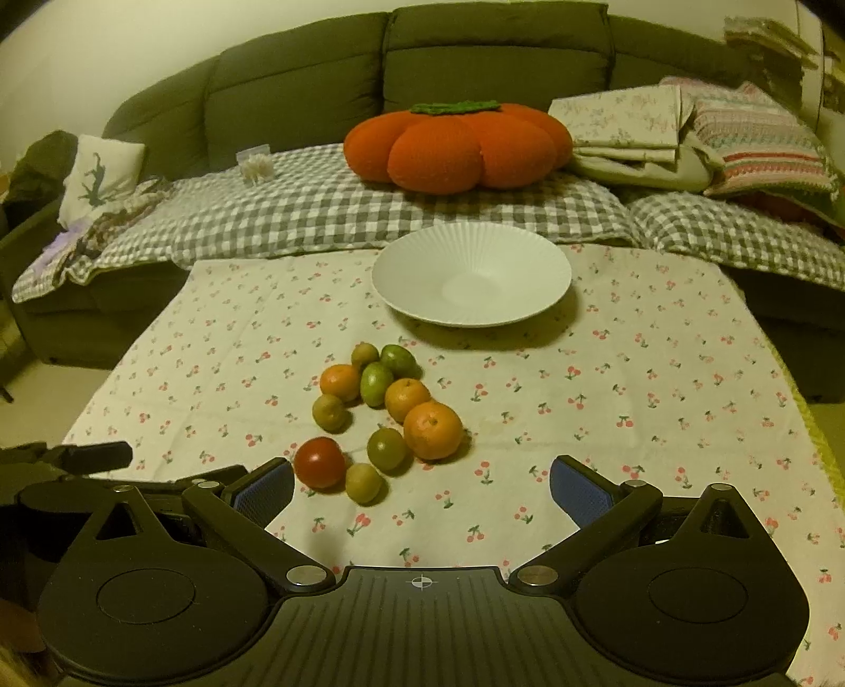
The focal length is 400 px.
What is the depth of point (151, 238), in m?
0.599
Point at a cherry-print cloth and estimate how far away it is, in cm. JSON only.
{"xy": [649, 375], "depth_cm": 31.5}
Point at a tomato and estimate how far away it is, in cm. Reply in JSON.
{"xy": [318, 461], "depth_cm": 25.7}
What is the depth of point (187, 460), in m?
0.294
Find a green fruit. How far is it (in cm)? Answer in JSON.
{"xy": [376, 378], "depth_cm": 31.5}
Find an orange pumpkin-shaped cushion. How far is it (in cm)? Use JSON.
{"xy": [426, 149], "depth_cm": 45.7}
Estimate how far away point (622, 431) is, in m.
0.276
